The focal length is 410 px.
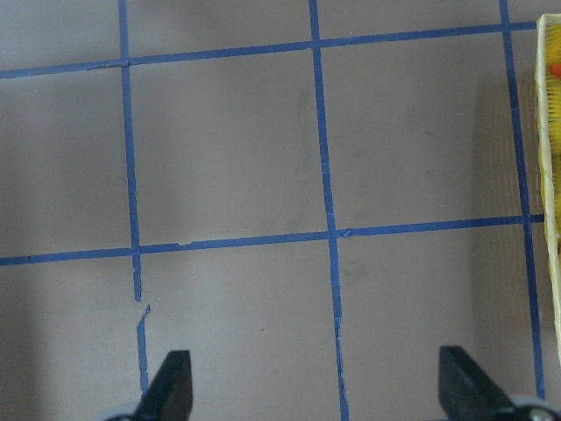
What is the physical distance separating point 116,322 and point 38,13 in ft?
1.327

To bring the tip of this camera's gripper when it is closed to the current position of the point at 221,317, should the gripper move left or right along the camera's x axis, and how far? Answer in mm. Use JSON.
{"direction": "left", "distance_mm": 86}

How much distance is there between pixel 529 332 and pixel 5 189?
0.670 meters

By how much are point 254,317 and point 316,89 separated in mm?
290

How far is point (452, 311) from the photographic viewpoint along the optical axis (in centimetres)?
49.1

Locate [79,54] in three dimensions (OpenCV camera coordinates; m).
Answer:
(-0.256, -0.199, 0.514)

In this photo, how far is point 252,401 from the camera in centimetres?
49.4

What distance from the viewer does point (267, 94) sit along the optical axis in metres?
0.505

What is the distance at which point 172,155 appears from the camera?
506mm

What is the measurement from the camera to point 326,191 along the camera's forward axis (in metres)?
0.500

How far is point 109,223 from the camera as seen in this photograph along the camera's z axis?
506 millimetres

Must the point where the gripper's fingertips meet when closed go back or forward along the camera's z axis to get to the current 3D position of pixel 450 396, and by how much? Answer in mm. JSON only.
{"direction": "back", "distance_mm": 25}

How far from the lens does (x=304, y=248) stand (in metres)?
0.498

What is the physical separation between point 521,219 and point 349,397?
0.984 ft

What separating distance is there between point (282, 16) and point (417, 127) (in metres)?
0.218

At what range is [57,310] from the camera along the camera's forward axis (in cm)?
50.4

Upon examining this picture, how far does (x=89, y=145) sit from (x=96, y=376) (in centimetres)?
28.7

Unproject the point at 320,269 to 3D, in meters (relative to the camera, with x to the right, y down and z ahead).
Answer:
(0.047, 0.070, 0.497)

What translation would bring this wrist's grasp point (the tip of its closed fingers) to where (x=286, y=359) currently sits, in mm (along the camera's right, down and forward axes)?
(-7, 121, 334)

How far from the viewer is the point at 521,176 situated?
494 mm

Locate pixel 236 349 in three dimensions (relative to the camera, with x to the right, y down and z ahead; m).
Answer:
(-0.055, 0.168, 0.496)

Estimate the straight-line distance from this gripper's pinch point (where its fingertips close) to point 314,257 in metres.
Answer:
0.338
